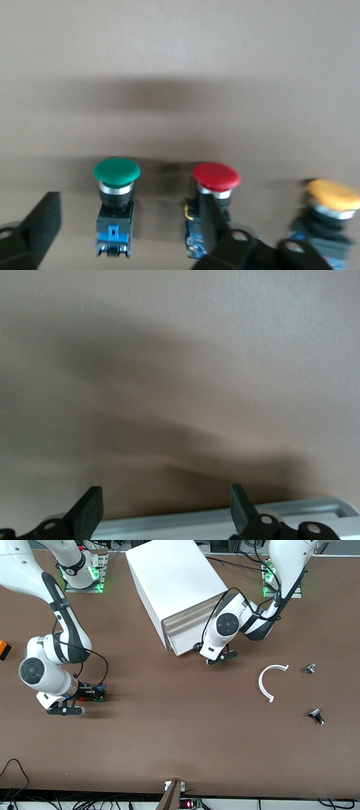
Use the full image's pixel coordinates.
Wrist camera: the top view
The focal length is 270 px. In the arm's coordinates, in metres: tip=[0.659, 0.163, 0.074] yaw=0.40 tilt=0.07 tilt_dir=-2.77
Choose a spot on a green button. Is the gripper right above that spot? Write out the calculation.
Green button: at (116, 204)
Going straight down, the gripper lands at: (141, 166)
Error right in the picture ≈ -0.021 m
Error up in the picture ≈ -0.029 m
Picture right, in the arm's axes = (cos(yaw), sin(yaw)) = (cos(0.40), sin(0.40)) = (0.921, 0.389)
Picture up, in the arm's axes = (-sin(yaw), cos(yaw)) = (-0.389, 0.921)
Move = error right · picture right + error up · picture up = -0.021 · (0.921, 0.389) + (-0.029) · (-0.389, 0.921) = (-0.008, -0.035) m
Target = tip + move = (0.659, 0.163) + (-0.008, -0.035) = (0.651, 0.128) m
Distance to move = √((-0.008)² + (-0.035)²) = 0.036 m
Lined up (within 0.02 m)? 0.036 ≥ 0.02, so no
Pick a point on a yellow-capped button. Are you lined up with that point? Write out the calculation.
Yellow-capped button: at (335, 204)
Going straight down, the gripper lands at: (141, 166)
Error right in the picture ≈ 0.160 m
Error up in the picture ≈ -0.031 m
Picture right, in the arm's axes = (cos(yaw), sin(yaw)) = (cos(0.40), sin(0.40)) = (0.921, 0.389)
Picture up, in the arm's axes = (-sin(yaw), cos(yaw)) = (-0.389, 0.921)
Move = error right · picture right + error up · picture up = 0.160 · (0.921, 0.389) + (-0.031) · (-0.389, 0.921) = (0.159, 0.034) m
Target = tip + move = (0.659, 0.163) + (0.159, 0.034) = (0.818, 0.197) m
Distance to move = √(0.159² + 0.034²) = 0.163 m
Lined up (within 0.02 m)? 0.163 ≥ 0.02, so no
